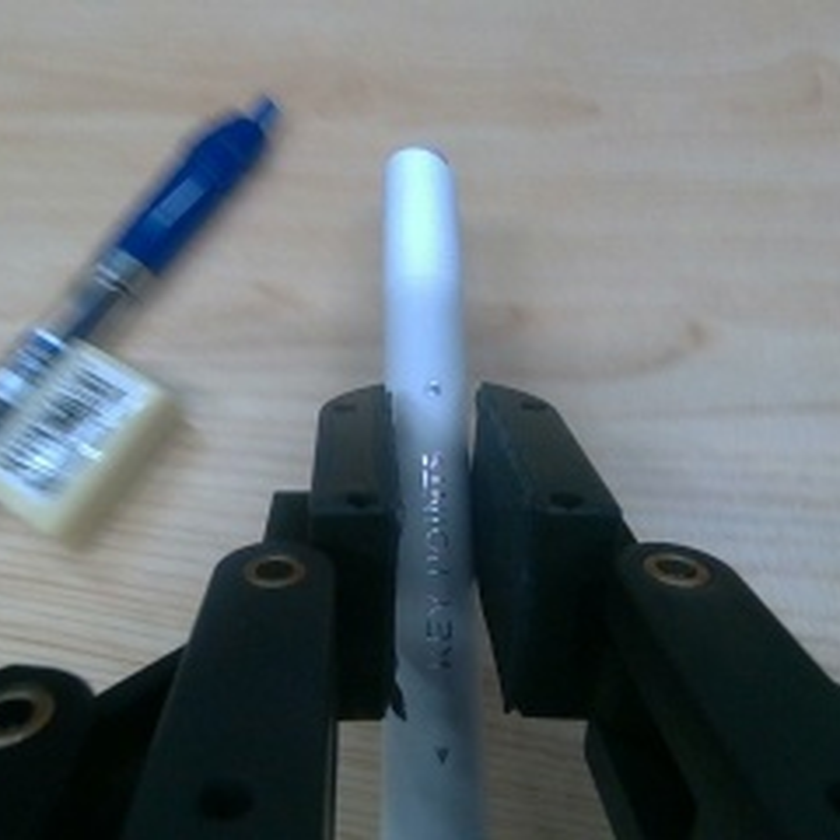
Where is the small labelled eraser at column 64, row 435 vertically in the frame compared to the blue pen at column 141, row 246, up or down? Down.
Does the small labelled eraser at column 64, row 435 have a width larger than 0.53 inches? Yes.
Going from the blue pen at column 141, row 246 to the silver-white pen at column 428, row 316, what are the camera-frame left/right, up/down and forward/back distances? Right 2 inches, down 1 inch, back 2 inches.
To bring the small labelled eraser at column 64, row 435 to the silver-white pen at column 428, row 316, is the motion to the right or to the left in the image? Right.
